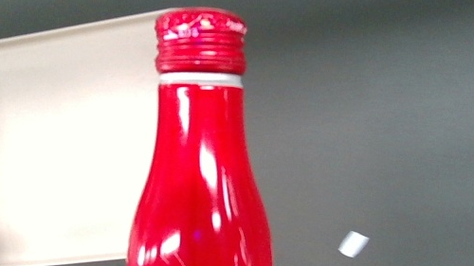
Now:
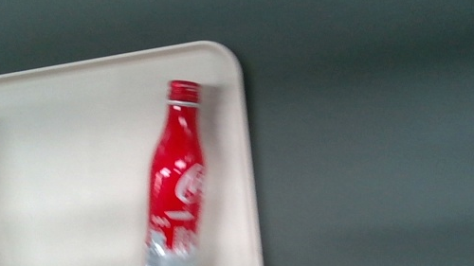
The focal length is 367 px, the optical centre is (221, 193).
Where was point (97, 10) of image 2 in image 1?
out of view
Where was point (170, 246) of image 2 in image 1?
hidden
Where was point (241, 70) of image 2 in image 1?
hidden
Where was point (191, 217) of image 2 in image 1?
hidden
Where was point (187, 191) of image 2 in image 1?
hidden
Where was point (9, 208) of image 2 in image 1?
out of view
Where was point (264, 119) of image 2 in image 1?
hidden
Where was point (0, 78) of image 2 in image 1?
out of view
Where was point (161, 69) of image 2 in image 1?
[139, 36]
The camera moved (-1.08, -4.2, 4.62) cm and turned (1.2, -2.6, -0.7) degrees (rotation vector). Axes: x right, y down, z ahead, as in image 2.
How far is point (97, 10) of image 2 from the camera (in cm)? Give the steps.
In image 1: out of view, so can't triangulate
Depth by eye ≈ 35.1 cm
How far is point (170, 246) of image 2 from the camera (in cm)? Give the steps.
In image 1: hidden, so can't triangulate
Depth by eye ≈ 34.4 cm
